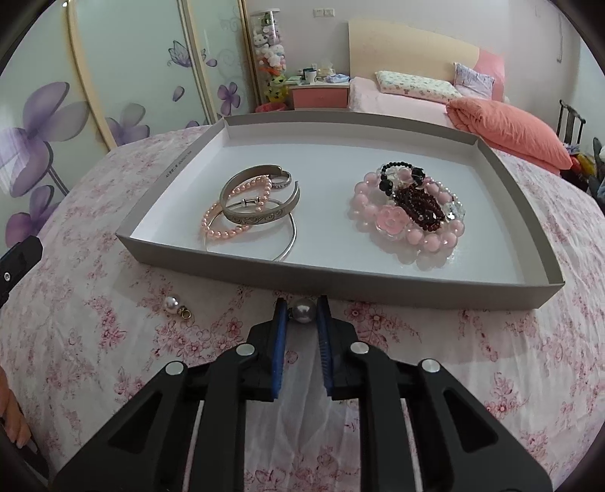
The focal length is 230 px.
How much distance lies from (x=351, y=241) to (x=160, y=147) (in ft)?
1.195

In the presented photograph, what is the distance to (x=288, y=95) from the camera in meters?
1.696

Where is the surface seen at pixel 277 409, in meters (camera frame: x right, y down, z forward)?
(-0.012, 0.082, 0.096)

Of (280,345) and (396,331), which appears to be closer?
(280,345)

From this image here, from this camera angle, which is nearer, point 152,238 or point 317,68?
point 152,238

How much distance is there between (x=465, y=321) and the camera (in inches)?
4.43

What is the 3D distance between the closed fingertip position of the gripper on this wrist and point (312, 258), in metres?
0.036

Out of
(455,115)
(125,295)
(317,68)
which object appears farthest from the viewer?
(317,68)

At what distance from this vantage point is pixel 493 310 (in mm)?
112

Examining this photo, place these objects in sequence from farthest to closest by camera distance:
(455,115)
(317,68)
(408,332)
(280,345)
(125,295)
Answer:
1. (317,68)
2. (455,115)
3. (125,295)
4. (408,332)
5. (280,345)

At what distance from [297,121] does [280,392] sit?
0.885 ft

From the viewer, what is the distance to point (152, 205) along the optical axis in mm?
176

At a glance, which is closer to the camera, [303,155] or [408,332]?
[408,332]

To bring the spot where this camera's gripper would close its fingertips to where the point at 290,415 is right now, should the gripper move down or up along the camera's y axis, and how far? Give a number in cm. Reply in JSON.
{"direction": "down", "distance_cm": 4.8}

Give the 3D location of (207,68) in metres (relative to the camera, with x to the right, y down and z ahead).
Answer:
(-0.630, -1.170, 1.118)

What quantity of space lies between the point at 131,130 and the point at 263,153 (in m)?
0.987

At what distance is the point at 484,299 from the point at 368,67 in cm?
211.6

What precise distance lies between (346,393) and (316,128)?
0.264 metres

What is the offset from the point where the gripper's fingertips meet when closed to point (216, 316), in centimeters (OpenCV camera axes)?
(-5.3, 0.7, 0.2)

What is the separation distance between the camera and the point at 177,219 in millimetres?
190

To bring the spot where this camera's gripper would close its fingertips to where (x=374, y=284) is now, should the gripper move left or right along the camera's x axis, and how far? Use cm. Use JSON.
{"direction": "right", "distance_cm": 3.4}

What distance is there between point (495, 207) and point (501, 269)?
0.078 m

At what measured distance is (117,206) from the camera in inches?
8.85

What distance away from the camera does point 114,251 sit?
175mm

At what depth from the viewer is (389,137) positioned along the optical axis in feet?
0.775

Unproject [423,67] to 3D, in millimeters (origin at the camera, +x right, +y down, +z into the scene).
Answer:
(1026, -1513, 1341)

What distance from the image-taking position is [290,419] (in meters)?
0.092
